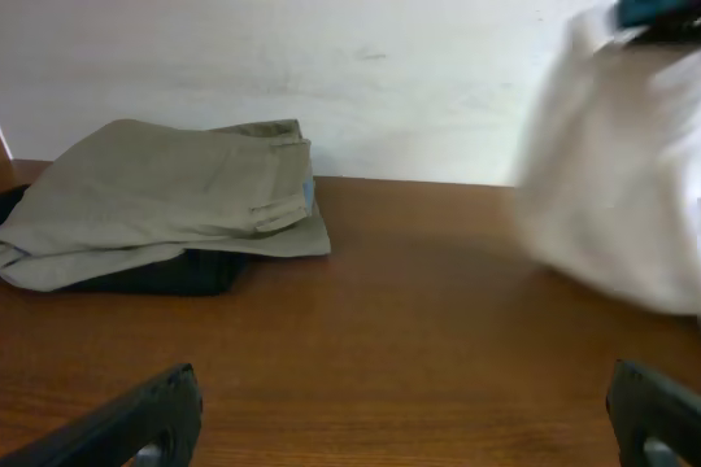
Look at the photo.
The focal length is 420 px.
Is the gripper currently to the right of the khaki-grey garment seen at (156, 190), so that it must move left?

yes

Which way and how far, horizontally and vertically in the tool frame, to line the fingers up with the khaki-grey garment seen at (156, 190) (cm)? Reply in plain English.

The in-plane displacement from the gripper axis to the khaki-grey garment seen at (156, 190) amounts to 25.2 cm to the left and 7.2 cm down.

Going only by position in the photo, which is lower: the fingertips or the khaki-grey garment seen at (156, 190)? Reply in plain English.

The fingertips are lower in the photo.

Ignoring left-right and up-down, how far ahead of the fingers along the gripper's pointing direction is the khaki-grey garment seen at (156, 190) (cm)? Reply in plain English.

The axial distance from the jaws to the khaki-grey garment seen at (156, 190) is 32.5 cm.

